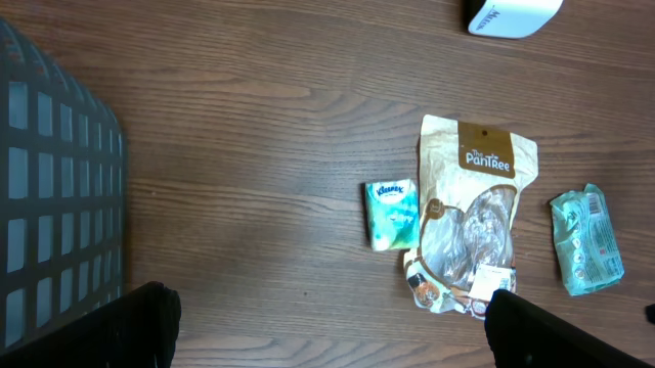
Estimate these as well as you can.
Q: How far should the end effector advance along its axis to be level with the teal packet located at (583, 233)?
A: 26.2 centimetres
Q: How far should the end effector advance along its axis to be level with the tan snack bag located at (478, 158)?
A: 28.7 centimetres
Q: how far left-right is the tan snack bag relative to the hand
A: Right by 17.1 centimetres
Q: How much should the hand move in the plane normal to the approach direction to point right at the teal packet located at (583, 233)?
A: Right by 30.7 centimetres; down by 15.6 centimetres
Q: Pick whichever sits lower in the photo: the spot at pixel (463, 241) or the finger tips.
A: The finger tips
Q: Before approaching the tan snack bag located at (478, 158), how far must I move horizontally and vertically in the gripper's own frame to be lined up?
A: Right by 17.1 centimetres; down by 6.9 centimetres
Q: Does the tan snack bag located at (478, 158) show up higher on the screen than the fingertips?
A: Yes
